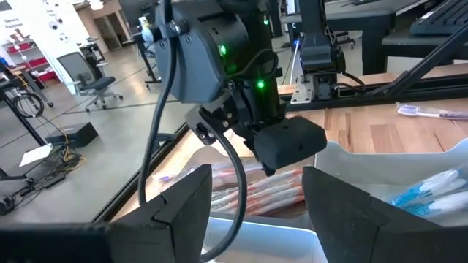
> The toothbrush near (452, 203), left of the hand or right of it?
right
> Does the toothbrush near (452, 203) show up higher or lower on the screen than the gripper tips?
In the picture, the toothbrush near (452, 203) appears lower than the gripper tips.
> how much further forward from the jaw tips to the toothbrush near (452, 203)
I'd say 12.9 centimetres.
